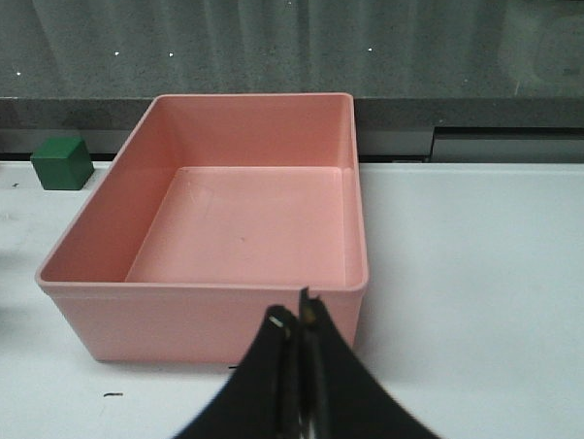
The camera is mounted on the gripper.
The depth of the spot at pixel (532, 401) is 0.368 m.
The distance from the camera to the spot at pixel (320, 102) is 0.563 m.
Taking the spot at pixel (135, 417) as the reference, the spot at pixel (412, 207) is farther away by 0.185 m.
